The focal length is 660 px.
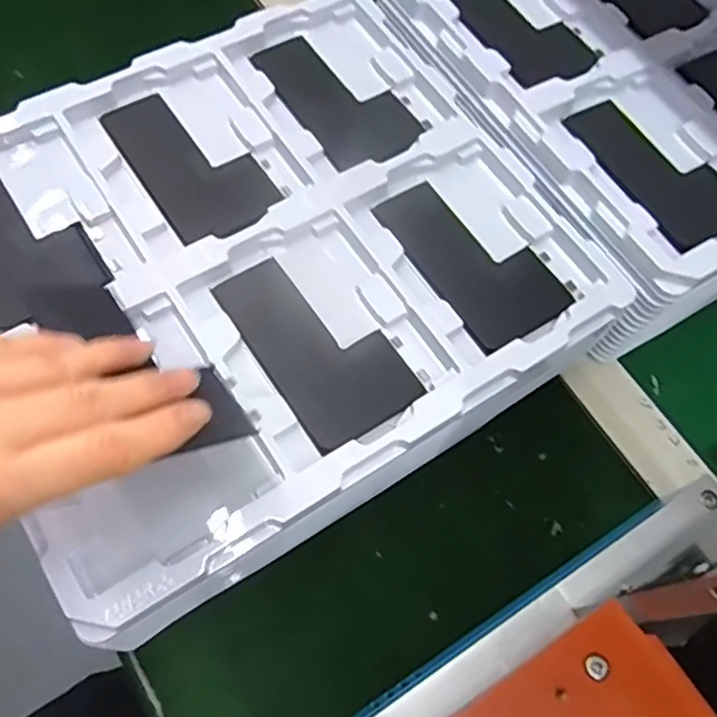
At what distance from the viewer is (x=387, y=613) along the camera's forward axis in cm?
34.5

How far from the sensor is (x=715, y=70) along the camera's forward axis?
17.35 inches

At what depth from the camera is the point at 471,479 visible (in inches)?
15.24

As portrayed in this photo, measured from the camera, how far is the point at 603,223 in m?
0.372

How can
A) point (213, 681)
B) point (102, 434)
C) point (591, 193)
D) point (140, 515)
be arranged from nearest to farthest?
point (102, 434) → point (140, 515) → point (213, 681) → point (591, 193)

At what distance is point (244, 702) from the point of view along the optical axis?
323mm

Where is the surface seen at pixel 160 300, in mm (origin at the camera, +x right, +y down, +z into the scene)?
(-99, -29, 331)

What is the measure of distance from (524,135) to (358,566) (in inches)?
10.36

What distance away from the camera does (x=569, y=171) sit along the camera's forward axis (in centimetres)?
38.1

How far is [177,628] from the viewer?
33.2 centimetres

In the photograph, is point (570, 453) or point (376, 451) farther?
point (570, 453)

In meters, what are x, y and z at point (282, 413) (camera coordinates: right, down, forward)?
(-0.037, 0.027, 0.315)

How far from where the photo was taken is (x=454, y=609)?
0.352 m

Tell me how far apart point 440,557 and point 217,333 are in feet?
0.567

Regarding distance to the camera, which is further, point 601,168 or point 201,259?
point 601,168

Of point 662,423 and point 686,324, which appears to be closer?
point 662,423

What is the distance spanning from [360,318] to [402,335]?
24mm

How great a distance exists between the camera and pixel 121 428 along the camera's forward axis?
9.00 inches

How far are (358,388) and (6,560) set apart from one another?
0.301 metres

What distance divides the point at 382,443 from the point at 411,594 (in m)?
0.099

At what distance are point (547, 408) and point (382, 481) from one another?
4.51 inches

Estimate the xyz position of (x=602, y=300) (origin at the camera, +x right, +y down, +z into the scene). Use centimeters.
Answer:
(12.8, -3.0, 35.5)

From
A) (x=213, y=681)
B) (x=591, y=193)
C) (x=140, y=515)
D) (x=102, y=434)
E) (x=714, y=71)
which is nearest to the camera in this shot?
(x=102, y=434)
